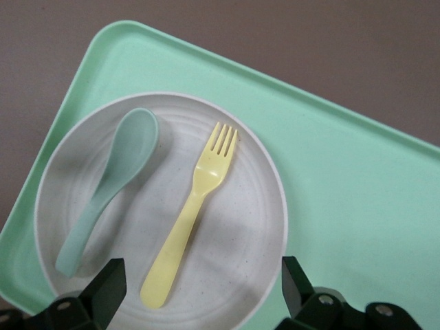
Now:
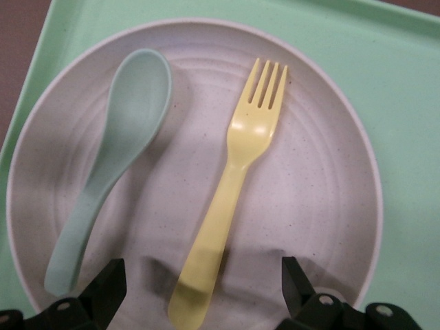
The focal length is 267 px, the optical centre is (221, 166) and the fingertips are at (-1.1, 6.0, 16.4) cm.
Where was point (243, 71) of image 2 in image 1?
[209, 128]
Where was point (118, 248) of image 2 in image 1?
[109, 244]
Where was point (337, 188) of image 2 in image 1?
[266, 216]
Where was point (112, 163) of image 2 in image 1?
[111, 185]
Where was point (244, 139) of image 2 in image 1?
[204, 176]
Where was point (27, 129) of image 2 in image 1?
[55, 155]
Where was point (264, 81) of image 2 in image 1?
[222, 137]
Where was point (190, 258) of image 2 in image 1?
[159, 256]
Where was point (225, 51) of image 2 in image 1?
[197, 114]
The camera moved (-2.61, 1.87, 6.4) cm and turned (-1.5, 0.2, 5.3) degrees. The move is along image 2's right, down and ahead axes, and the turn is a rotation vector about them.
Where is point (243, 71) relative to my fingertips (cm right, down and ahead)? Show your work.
Match in image 1: (209, 128)
Lens distortion: small
Corrected for the turn = (209, 128) rotated by (1.5, -0.2, -5.3) degrees = (204, 122)
Parallax in y = 122 - 71 = 51 px
Pixels from centre = 122 - 166 = -44 px
Depth = (focal length * move down - pixels from centre * move ahead) / parallax = (267 * 1.87 - (-44) * 6.4) / 51 = (499.29 - (-281.6)) / 51 = 780.89 / 51 = 15.3 cm
Right of the camera = (x - centre x) * depth / focal length = (243 - 221) * 15.3 / 267 = 1.3 cm
Down from the camera = (y - centre y) * depth / focal length = (71 - 166) * 15.3 / 267 = -5.4 cm
Offset = (right, down, depth) - fingertips = (1.3, -5.4, 15.3) - (-1.1, 6.0, 16.4) = (2.4, -11.4, -1.1) cm
Between the fingers? no
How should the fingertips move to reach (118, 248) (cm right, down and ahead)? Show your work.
Match in image 1: (109, 244)
Lens distortion: small
Corrected for the turn = (109, 244) rotated by (1.5, -0.2, -5.3) degrees = (116, 247)
Parallax in x = 116 - 118 = -2 px, too small to triangulate
Depth by eye: about 16.3 cm
Right of the camera = (x - centre x) * depth / focal length = (118 - 221) * 16.3 / 267 = -6.3 cm
Down from the camera = (y - centre y) * depth / focal length = (248 - 166) * 16.3 / 267 = 5.0 cm
Offset = (right, down, depth) - fingertips = (-6.3, 5.0, 16.3) - (-1.1, 6.0, 16.4) = (-5.2, -1.0, -0.1) cm
Between the fingers? no
